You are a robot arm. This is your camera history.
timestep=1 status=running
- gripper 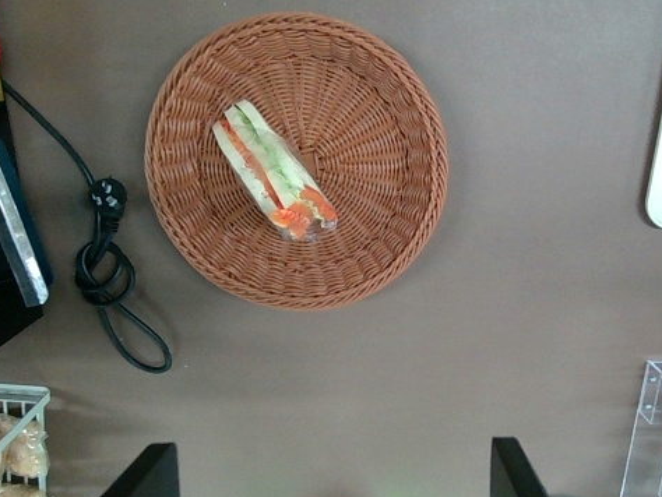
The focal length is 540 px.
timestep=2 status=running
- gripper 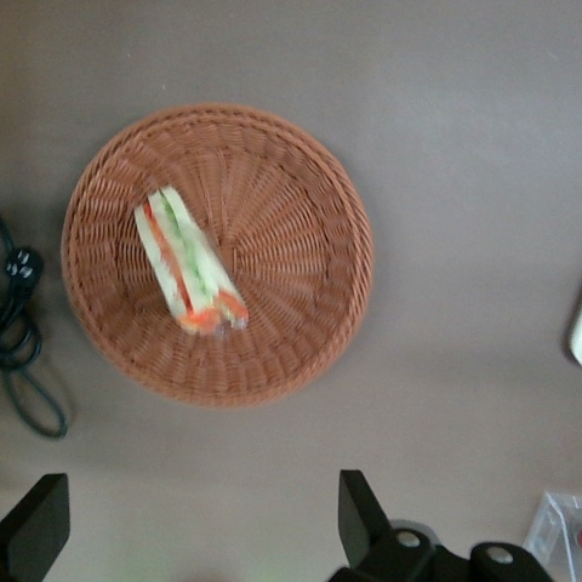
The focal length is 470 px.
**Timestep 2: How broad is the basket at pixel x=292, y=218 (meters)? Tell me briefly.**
The width of the basket at pixel x=292, y=218 is 0.296m.

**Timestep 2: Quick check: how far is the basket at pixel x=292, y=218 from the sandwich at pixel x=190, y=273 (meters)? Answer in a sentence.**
Going straight from the basket at pixel x=292, y=218 to the sandwich at pixel x=190, y=273 covers 0.135m.

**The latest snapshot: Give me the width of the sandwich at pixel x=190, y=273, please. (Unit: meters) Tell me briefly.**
Edge to edge, the sandwich at pixel x=190, y=273 spans 0.055m.

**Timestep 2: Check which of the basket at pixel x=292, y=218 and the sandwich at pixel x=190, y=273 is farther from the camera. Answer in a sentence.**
For the basket at pixel x=292, y=218 versus the sandwich at pixel x=190, y=273, the deeper object is the basket.

